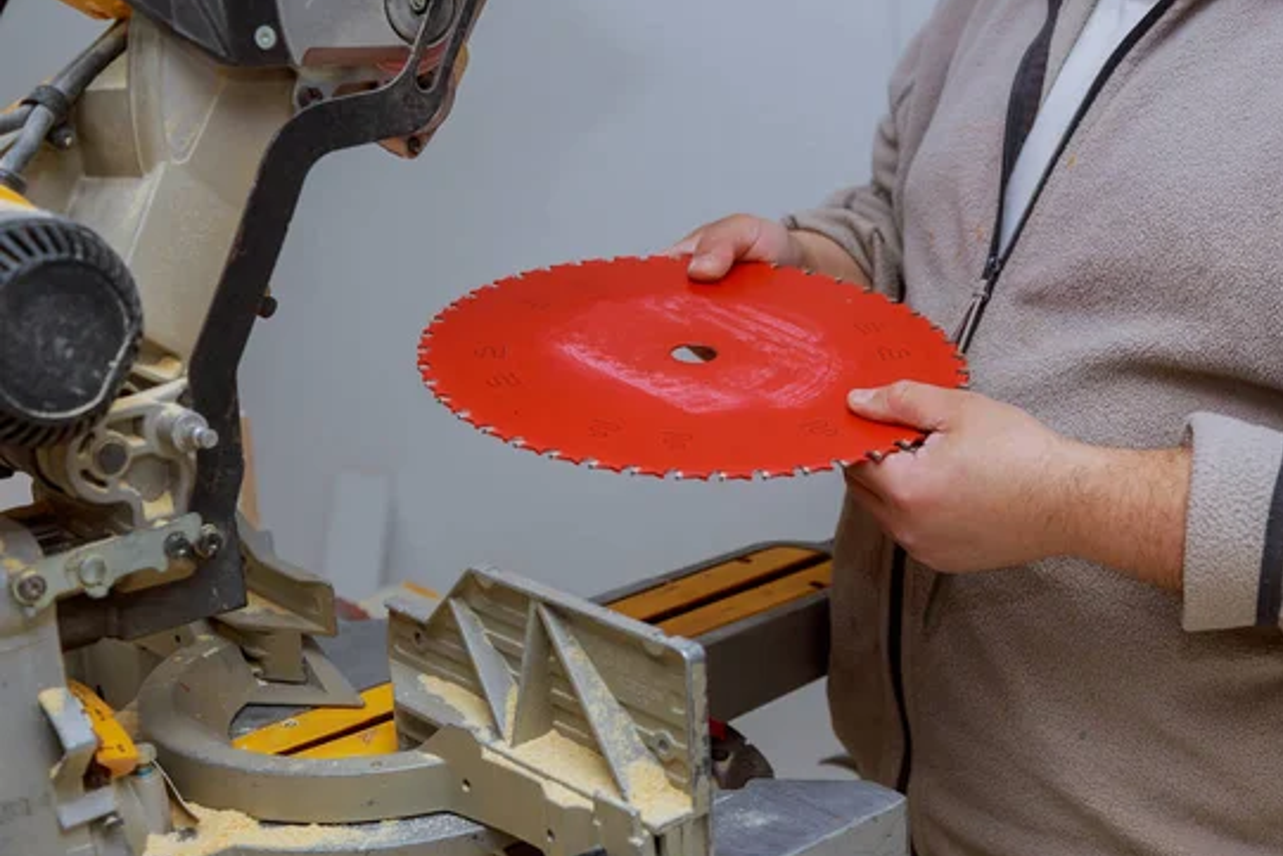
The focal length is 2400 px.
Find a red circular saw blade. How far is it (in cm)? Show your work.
Pixel: (681, 366)
Opposite edges: (420, 356), (966, 375)
Apparent size = √((966 − 420)² + (375 − 356)²) = 546 px
Actual size ≈ 30.5 cm
Depth = focal length × actual size ÷ apparent size = 2400 × 30.5 ÷ 546 = 134.1 cm
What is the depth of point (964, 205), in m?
1.50
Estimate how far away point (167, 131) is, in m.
1.22
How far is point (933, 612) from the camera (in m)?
1.49
